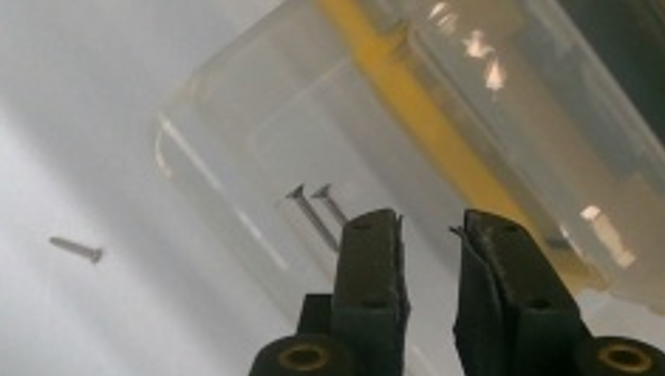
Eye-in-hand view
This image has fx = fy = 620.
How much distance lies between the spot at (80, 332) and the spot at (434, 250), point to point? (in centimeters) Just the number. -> 17.9
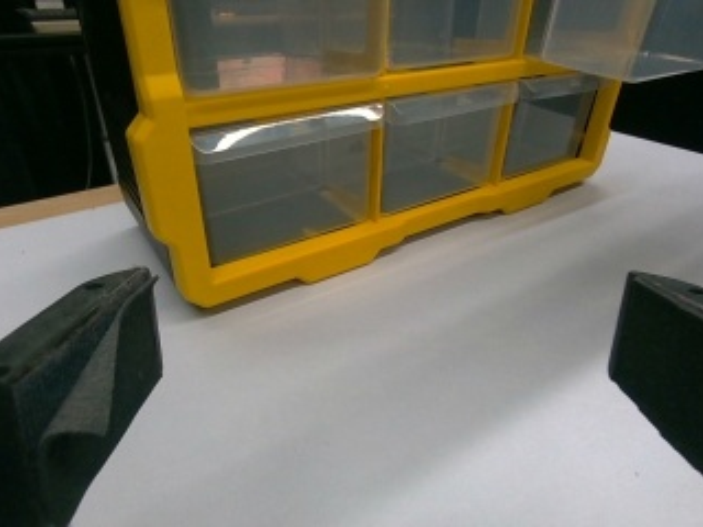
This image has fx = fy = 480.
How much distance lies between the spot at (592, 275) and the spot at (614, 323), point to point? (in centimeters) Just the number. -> 5.3
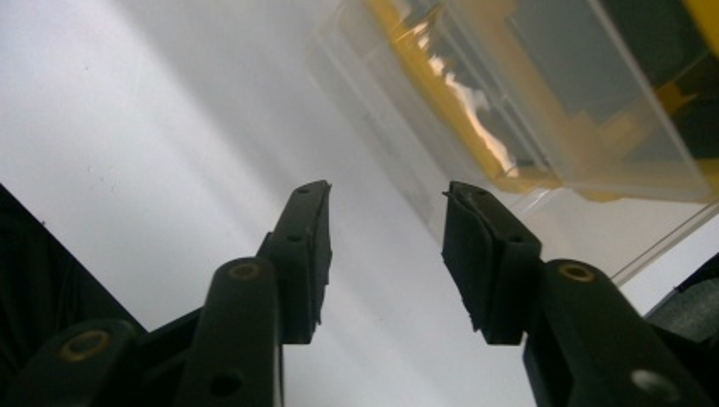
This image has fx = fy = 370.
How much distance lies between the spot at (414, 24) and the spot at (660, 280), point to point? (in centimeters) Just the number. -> 32.3
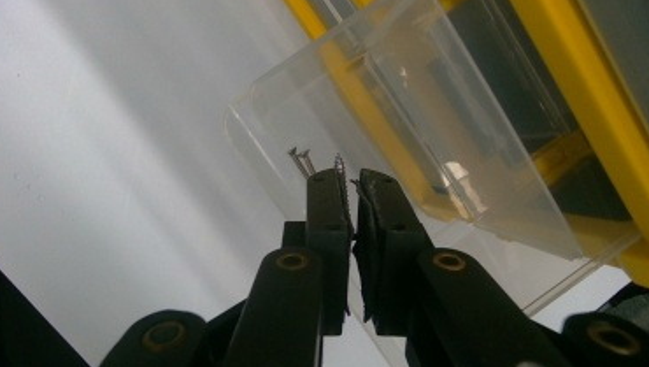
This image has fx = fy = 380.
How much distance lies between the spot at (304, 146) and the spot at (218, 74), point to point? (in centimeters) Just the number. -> 8.9
